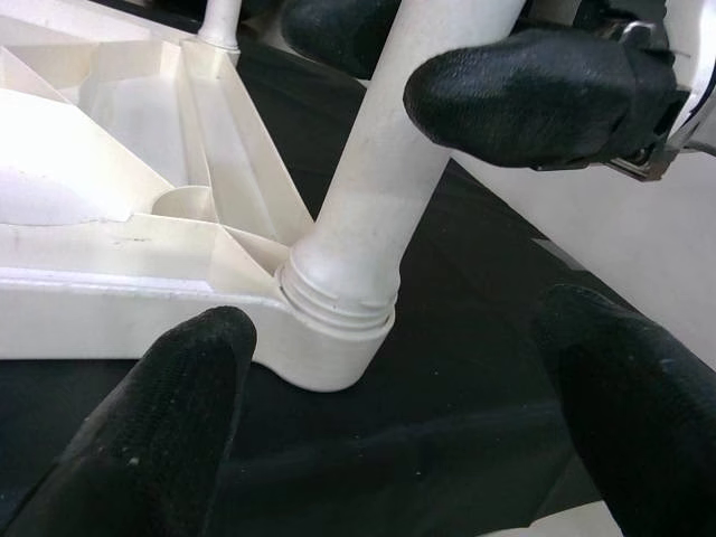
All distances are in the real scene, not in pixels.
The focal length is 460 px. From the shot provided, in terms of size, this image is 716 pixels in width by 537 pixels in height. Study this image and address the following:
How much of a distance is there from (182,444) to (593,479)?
0.217ft

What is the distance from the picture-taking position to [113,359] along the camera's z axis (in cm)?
17.5

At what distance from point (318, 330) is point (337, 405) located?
0.045 metres

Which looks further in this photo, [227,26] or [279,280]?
[227,26]

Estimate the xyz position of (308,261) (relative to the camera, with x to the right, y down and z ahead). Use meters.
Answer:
(-0.020, -0.003, 0.180)

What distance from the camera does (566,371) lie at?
0.274 ft

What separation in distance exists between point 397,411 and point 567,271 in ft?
1.110

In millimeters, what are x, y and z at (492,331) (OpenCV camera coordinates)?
(92, 43, 311)

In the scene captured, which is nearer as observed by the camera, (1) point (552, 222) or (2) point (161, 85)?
(2) point (161, 85)

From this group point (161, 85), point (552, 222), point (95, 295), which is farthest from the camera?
point (552, 222)

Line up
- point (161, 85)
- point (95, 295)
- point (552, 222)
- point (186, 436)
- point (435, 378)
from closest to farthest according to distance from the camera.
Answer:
1. point (186, 436)
2. point (95, 295)
3. point (435, 378)
4. point (161, 85)
5. point (552, 222)

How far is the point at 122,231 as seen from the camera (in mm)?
150

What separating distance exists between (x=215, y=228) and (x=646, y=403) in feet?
0.439

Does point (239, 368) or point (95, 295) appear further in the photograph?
point (95, 295)

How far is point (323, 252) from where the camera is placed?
177 mm

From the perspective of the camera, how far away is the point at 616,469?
0.071 meters

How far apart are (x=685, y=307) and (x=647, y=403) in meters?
0.540

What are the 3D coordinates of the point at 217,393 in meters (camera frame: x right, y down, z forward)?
(-0.024, 0.021, 0.078)

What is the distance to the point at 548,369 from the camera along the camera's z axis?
93mm

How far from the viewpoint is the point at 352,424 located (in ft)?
0.671

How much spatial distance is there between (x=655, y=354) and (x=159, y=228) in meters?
0.142

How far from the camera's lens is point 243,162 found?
0.295m

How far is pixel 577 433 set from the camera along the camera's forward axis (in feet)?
0.263
